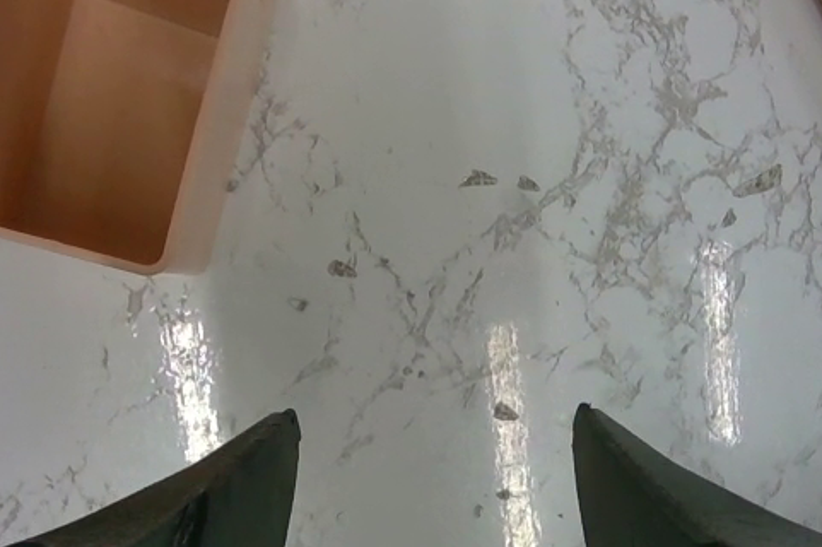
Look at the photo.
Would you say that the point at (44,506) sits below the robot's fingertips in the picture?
Yes
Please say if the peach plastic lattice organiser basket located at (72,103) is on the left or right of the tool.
Left
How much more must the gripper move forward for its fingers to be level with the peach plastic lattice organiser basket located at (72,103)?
121 mm
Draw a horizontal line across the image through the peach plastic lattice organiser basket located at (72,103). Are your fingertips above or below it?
Below
